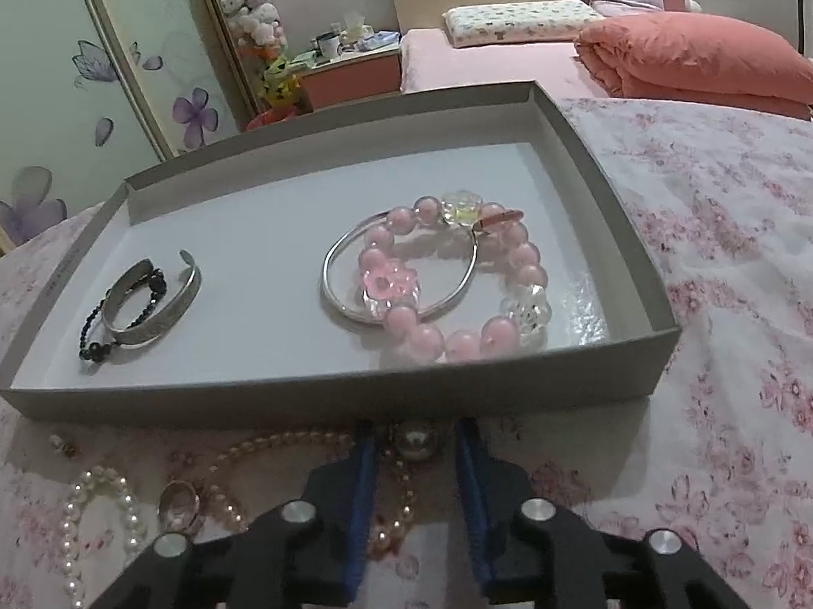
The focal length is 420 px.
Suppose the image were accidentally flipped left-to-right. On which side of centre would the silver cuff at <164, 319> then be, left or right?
Right.

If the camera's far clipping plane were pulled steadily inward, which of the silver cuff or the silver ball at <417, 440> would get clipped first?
The silver cuff.

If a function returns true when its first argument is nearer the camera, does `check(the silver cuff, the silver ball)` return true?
No.

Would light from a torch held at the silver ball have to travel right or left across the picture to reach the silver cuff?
Left.

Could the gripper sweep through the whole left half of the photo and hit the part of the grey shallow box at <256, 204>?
Yes.

